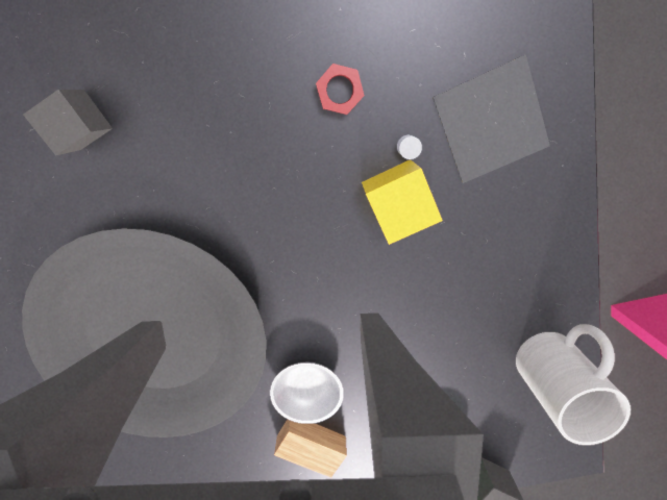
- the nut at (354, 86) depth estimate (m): 0.379
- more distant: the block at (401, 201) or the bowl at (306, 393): bowl
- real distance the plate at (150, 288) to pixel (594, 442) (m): 0.483
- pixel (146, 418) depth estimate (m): 0.507
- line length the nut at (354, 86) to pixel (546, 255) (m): 0.272
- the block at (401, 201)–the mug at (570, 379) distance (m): 0.245
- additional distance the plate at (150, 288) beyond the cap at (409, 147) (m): 0.062
